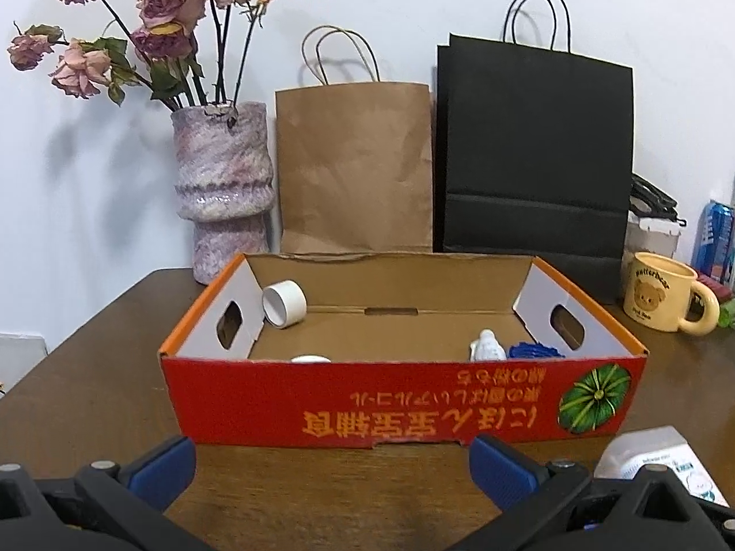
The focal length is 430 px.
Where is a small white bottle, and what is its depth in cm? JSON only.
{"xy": [487, 347], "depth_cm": 34.3}
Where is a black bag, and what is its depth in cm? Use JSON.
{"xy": [535, 150], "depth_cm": 44.2}
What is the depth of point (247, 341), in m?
0.389
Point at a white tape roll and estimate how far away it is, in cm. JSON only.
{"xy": [284, 304], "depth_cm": 41.7}
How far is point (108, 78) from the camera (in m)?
0.395
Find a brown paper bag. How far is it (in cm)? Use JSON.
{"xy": [353, 167], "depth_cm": 52.1}
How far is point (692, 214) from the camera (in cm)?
53.2
